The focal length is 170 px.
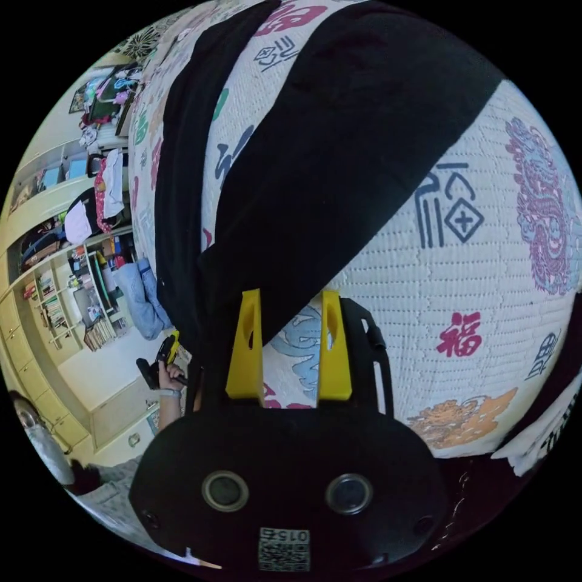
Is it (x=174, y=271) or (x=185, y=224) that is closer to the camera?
(x=185, y=224)

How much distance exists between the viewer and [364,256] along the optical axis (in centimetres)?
10.8

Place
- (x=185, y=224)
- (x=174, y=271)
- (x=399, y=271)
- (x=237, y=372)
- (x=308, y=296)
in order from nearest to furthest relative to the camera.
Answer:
(x=237, y=372), (x=399, y=271), (x=308, y=296), (x=185, y=224), (x=174, y=271)

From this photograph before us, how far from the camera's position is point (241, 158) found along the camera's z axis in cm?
11.5

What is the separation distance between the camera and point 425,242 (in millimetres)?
82

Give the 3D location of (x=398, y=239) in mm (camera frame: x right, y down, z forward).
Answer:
(66, -35, 91)

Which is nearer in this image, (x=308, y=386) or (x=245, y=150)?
(x=245, y=150)

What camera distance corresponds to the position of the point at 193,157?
137mm

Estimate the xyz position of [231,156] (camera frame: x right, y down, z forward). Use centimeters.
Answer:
(-5.8, -13.0, 12.4)

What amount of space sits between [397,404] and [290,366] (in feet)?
0.422

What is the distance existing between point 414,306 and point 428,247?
41 millimetres

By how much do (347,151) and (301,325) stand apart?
0.478ft

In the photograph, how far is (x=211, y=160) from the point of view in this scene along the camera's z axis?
0.449ft

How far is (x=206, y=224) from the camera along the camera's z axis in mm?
179

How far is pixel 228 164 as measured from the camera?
12.9cm

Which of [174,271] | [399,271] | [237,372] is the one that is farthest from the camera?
[174,271]

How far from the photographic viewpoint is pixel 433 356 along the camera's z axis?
0.331 ft

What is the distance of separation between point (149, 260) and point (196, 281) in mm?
346

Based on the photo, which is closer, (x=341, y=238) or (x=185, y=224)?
(x=341, y=238)

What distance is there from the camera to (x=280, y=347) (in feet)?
0.617

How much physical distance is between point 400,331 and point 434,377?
58 mm

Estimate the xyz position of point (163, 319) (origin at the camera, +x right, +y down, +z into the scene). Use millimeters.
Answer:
(-402, 79, 437)

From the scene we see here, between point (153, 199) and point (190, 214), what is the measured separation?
21.9cm
